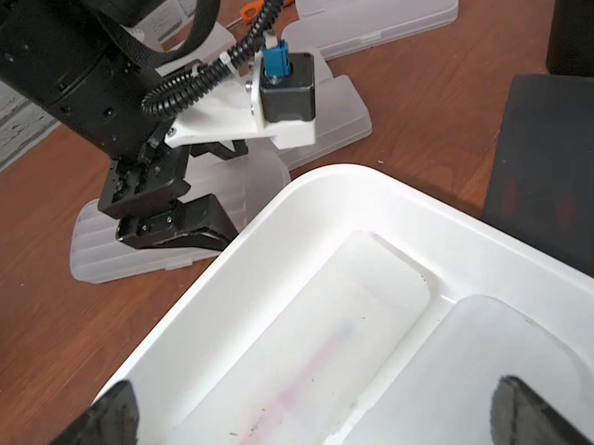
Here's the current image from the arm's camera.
Q: What's the distance to point (325, 177) from the camera position?
a) 26.2 centimetres
b) 16.5 centimetres
A: a
Q: At what distance from the camera does the storage box at (380, 188) appear?
a) 51.6 centimetres
b) 24.8 centimetres
c) 107.4 centimetres
A: b
Q: Find the depth of point (47, 329).
a) 52.4 centimetres
b) 37.2 centimetres
A: b
Q: Along the viewing direction, how far away is point (266, 249)?
a) 93.5 centimetres
b) 50.1 centimetres
c) 26.9 centimetres
A: c
Q: Please tell me the depth of point (305, 258) as seen from the camera.
a) 18.7 centimetres
b) 12.2 centimetres
c) 28.7 centimetres
A: c
